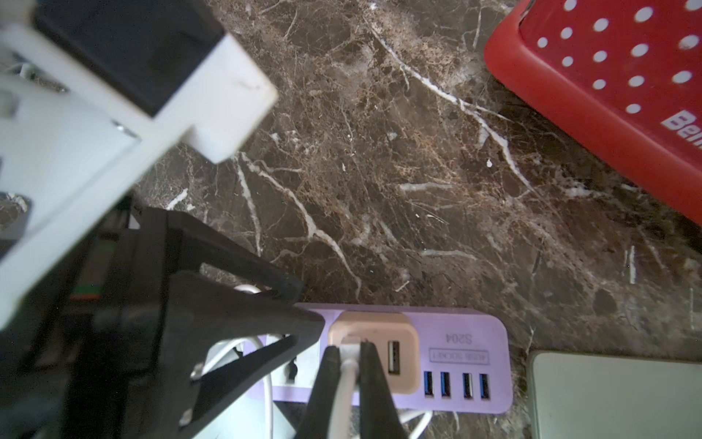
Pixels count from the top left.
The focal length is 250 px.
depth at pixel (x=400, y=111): 221 mm
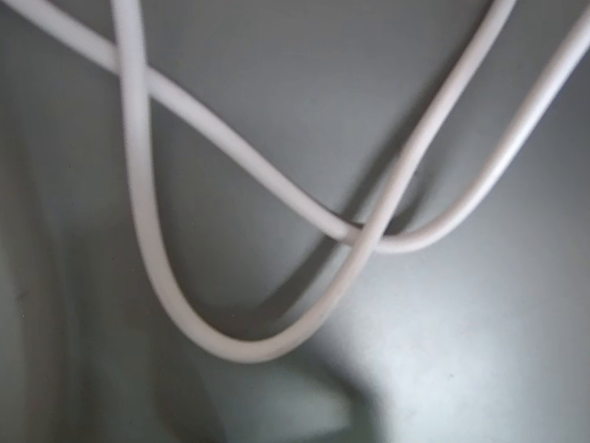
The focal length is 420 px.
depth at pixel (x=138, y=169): 78 mm
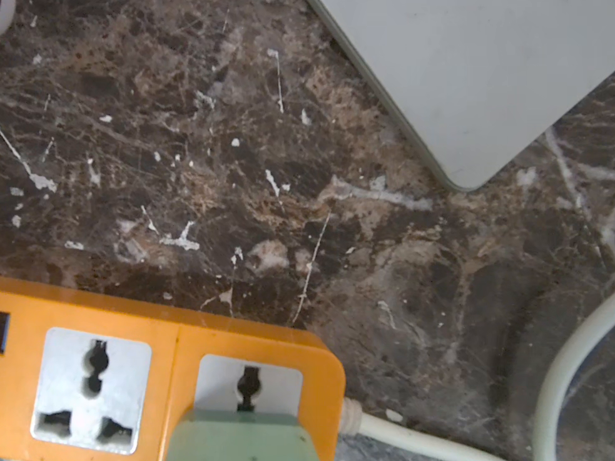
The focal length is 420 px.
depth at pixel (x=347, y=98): 177 mm
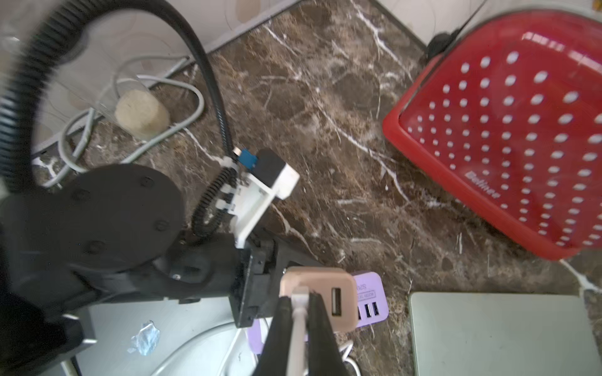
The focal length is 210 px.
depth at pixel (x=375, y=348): 257 mm
